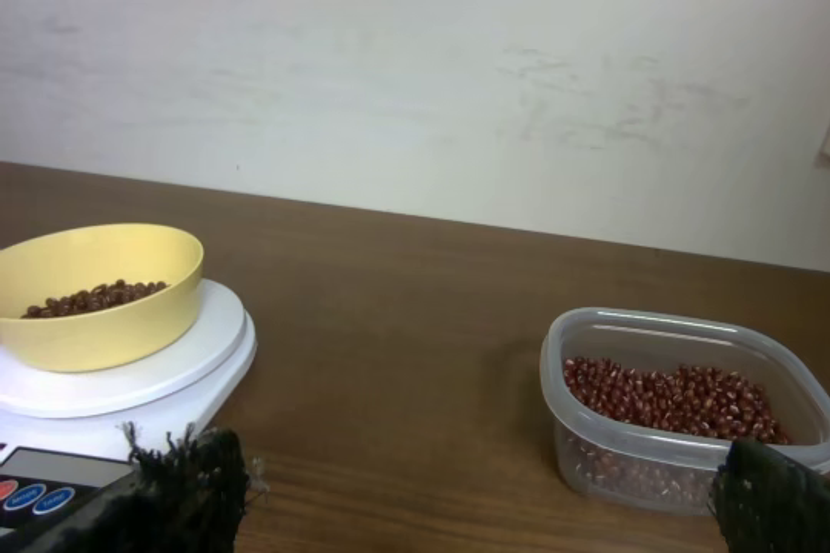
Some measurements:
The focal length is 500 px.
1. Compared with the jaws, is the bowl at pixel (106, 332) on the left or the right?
Left.
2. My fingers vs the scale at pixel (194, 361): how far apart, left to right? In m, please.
0.182 m left.
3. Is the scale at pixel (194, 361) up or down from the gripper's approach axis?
Down.
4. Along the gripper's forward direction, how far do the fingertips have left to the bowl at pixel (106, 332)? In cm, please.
15.9 cm.
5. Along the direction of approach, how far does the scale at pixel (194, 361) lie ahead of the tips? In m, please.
0.183 m.
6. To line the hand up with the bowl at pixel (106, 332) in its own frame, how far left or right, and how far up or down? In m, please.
0.209 m left / 0.069 m down.
